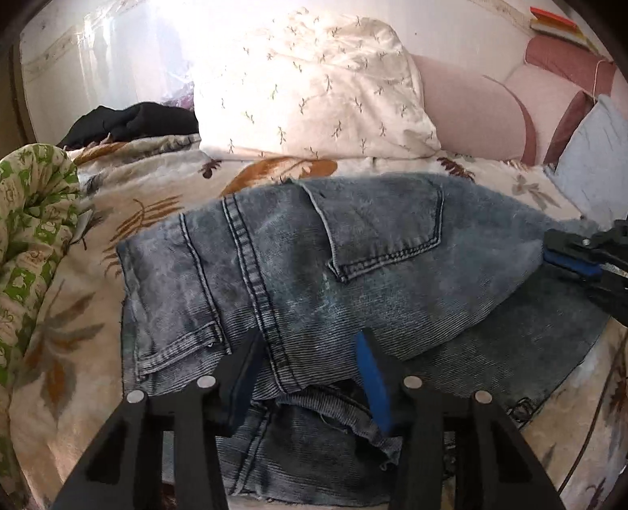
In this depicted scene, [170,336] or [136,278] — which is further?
[136,278]

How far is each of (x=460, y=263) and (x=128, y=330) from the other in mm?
244

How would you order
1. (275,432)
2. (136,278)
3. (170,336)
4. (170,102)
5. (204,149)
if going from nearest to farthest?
(275,432), (170,336), (136,278), (204,149), (170,102)

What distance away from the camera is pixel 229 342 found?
0.113 m

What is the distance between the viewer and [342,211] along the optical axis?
15.6cm

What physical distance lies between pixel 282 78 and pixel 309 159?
0.428 ft

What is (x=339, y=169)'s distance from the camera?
32.0 centimetres

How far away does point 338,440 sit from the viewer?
0.299 feet

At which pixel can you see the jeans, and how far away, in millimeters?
[352, 275], 135 millimeters

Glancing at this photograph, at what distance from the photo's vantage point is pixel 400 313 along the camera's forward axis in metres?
0.127

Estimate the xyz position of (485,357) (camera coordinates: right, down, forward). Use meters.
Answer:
(0.120, 0.069, 0.131)

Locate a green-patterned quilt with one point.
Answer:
(26, 235)

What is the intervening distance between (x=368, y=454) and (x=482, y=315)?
0.121 m

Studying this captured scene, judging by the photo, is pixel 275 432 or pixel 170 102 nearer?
pixel 275 432

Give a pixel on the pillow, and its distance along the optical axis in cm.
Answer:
[312,94], 28.7 cm

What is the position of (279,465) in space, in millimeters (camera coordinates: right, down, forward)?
(-14, 85, 73)

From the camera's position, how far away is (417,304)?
0.133 metres

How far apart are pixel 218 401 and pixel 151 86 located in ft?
2.787

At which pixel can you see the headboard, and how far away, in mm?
[473, 110], 386 mm

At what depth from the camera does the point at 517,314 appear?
151 millimetres

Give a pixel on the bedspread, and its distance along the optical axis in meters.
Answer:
(151, 194), 0.279 meters

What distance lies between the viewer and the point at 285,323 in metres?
0.118
